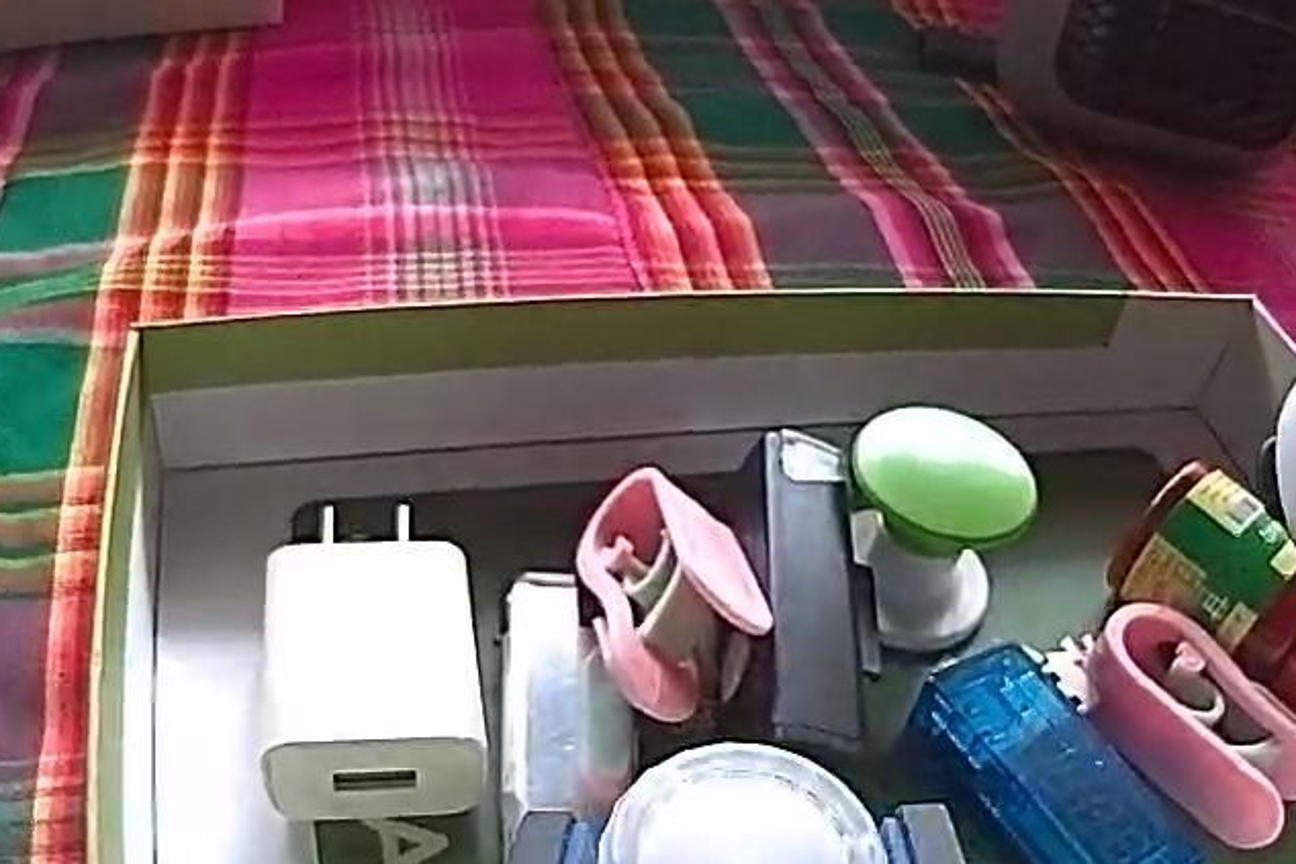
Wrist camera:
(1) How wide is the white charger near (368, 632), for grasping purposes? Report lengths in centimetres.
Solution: 3.2
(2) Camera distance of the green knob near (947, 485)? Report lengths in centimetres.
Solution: 21.5
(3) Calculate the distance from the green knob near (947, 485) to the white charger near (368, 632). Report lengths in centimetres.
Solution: 9.9
